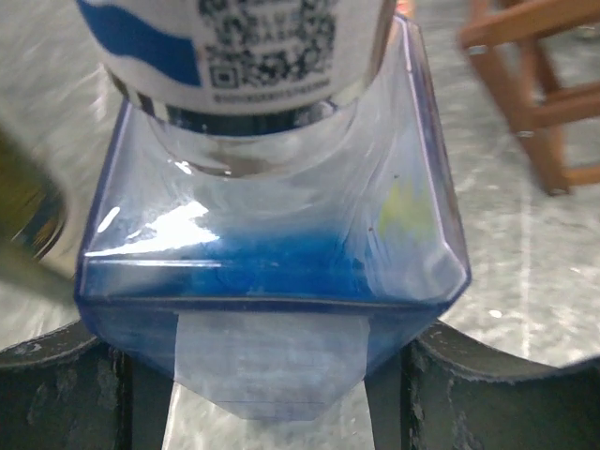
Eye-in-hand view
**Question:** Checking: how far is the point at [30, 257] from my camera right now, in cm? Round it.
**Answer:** The point at [30, 257] sits about 23 centimeters away.

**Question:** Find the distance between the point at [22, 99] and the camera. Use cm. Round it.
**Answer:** 41 centimeters, roughly.

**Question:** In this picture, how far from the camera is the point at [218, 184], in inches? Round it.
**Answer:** 3 inches from the camera.

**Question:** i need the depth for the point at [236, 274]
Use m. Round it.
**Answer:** It's roughly 0.06 meters from the lens.

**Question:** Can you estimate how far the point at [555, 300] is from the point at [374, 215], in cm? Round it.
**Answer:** I get 39 centimeters.

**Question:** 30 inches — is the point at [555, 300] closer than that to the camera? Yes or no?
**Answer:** Yes

